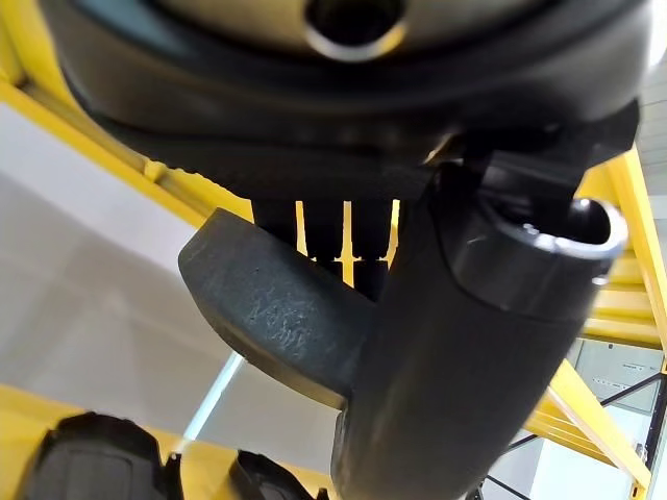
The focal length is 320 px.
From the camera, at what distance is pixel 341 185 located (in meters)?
0.075

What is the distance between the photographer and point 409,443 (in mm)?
71

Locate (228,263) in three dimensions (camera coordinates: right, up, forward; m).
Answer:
(-0.035, 0.000, 0.092)

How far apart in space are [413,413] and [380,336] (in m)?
0.017

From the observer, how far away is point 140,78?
4.7cm

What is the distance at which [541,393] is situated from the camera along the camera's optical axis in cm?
6.2

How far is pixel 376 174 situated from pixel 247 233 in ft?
0.169

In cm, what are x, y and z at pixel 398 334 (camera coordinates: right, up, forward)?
(1.1, -1.5, 6.7)

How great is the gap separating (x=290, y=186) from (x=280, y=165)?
1.8cm

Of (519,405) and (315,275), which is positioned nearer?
(519,405)

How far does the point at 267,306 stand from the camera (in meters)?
0.088

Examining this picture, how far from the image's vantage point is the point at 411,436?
0.070 m

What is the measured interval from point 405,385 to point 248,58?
0.066 meters

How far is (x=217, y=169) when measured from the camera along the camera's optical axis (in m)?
0.063

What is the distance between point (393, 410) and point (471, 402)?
0.017 meters

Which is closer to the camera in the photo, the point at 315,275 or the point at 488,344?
the point at 488,344

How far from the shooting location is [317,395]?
85 millimetres

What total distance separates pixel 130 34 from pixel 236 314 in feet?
0.201

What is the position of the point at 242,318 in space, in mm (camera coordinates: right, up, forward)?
(-28, -14, 84)

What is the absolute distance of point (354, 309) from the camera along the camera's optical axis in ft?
0.293

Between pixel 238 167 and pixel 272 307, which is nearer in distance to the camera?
pixel 238 167
